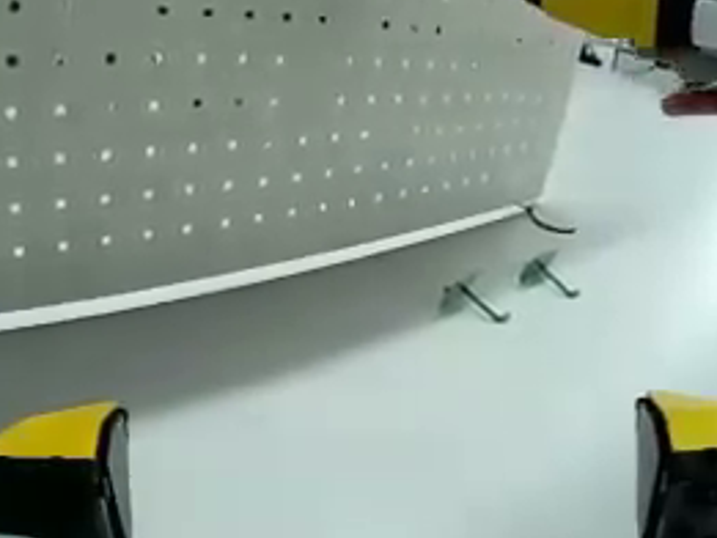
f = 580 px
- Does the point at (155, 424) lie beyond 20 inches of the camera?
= no
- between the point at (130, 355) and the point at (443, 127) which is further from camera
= point at (443, 127)
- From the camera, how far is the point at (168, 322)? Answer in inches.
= 13.5
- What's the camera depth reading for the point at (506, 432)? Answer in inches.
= 12.2
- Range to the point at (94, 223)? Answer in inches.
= 11.8
